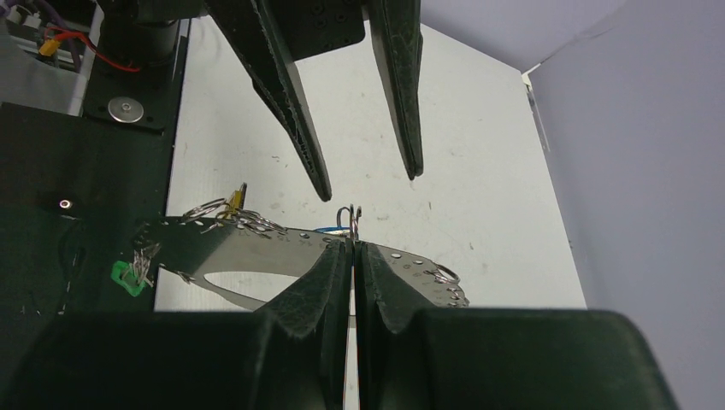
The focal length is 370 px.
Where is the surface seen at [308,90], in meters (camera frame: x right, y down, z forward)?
(-0.070, -0.154, 0.503)

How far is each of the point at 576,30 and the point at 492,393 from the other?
3.152ft

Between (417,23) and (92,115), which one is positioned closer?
(417,23)

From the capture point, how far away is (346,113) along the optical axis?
20.77 inches

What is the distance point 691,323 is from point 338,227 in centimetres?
58.7

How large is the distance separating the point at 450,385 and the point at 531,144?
83.9 cm

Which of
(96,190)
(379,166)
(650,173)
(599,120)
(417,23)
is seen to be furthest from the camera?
(599,120)

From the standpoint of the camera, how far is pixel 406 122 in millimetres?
140

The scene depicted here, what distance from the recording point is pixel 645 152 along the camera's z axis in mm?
662

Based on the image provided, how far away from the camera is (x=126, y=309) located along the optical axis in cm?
30.7

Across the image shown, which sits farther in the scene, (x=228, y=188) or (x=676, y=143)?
(x=676, y=143)

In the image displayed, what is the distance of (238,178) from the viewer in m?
0.406

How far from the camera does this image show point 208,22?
456 millimetres

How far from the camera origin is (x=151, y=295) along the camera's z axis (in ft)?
1.056

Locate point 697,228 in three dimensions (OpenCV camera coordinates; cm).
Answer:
(53.8, 3.8, 58.4)

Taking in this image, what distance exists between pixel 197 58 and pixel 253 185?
16.8 centimetres

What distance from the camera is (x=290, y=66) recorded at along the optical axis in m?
0.144
